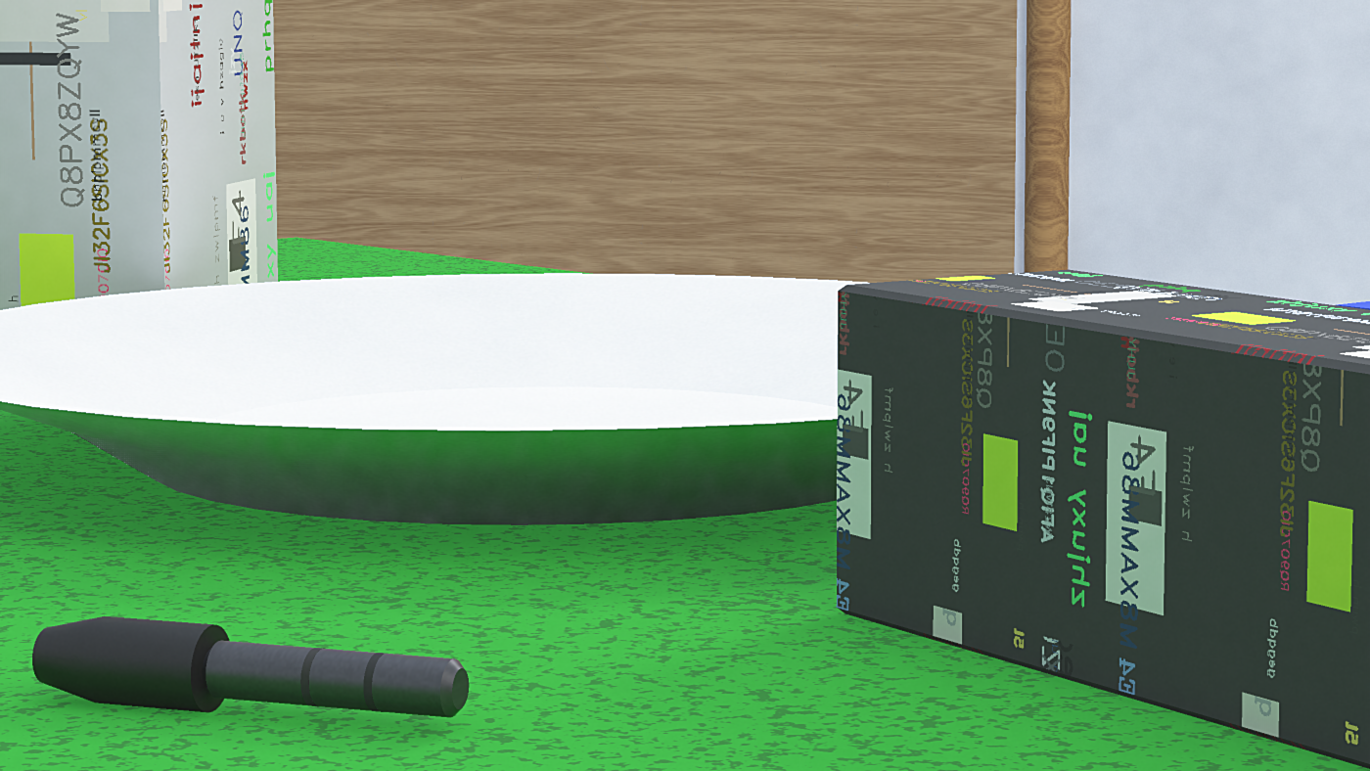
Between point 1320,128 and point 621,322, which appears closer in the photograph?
point 621,322

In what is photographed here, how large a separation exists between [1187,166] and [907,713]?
5.977 ft

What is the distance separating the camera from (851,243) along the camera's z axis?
4120 millimetres

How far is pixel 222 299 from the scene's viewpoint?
638 millimetres

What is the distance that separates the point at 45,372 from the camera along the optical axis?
1.891 feet

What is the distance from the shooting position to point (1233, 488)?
372 millimetres

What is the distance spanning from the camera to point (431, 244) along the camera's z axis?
13.908ft

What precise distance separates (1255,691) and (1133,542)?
0.081 feet

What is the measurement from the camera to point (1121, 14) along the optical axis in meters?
2.171

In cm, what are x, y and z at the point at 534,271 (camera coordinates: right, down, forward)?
(-3.8, -2.9, 87.3)

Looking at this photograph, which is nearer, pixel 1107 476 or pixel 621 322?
pixel 1107 476

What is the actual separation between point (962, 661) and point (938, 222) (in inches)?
145.63

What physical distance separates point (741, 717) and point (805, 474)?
0.414ft

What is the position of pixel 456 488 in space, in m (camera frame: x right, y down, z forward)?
(-0.032, 0.015, 0.493)

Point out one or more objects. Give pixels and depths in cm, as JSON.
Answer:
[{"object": "plug", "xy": [235, 670], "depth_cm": 38.0}]

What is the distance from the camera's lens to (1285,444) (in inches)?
14.35

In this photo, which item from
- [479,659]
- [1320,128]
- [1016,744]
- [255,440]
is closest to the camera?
[1016,744]

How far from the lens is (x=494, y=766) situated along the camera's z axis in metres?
0.360
